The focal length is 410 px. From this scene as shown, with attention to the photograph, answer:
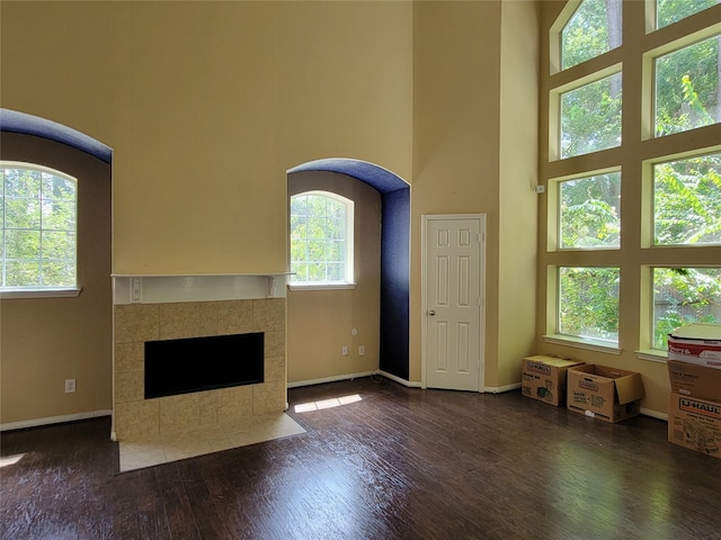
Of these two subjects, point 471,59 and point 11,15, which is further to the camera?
point 471,59

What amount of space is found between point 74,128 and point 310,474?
336 centimetres

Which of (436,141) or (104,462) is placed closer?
(104,462)

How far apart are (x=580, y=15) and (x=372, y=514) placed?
562 centimetres

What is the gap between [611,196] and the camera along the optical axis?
14.5ft

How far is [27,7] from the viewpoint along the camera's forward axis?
10.4 feet

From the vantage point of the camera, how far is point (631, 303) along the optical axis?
417 centimetres

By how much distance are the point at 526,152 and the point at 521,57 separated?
1.10m

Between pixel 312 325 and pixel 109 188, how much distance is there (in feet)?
8.67

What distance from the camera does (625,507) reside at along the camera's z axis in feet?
8.26

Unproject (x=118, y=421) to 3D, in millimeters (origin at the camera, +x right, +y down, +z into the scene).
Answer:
(-2088, 1309, 3504)

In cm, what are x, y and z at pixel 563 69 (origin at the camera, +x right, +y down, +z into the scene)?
(246, -243, 490)

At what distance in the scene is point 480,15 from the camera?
470 centimetres

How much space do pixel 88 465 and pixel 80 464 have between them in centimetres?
7

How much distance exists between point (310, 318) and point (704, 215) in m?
4.18

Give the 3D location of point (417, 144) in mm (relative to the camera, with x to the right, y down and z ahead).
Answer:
(700, -1545, 4988)

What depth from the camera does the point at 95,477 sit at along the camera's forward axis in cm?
288

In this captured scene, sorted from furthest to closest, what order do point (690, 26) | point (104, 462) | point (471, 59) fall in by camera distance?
point (471, 59)
point (690, 26)
point (104, 462)

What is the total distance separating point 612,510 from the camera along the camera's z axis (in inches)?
98.2

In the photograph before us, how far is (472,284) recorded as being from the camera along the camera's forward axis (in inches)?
188

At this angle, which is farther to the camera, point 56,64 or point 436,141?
point 436,141

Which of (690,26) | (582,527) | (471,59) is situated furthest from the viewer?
(471,59)

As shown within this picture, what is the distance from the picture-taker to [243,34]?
13.1 ft
